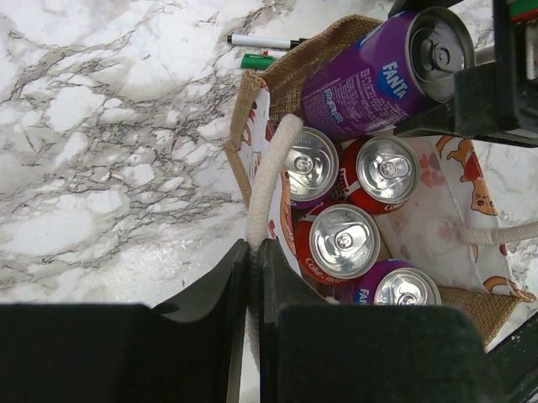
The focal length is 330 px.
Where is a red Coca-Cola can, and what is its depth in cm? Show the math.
Location: (337, 235)
Edges: (331, 200), (343, 282)
Span in the image = √((343 - 331)² + (282 - 200)²) = 83 px
Actual span ≈ 5.9 cm
Distance = focal length · actual span / span in the image = 330 · 5.9 / 83 = 23.5 cm
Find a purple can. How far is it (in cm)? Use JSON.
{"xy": [391, 75], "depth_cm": 18.2}
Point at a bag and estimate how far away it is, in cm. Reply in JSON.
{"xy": [264, 98], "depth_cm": 19.6}
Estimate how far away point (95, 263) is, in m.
0.313
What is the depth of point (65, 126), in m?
0.327
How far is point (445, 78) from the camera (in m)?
0.184
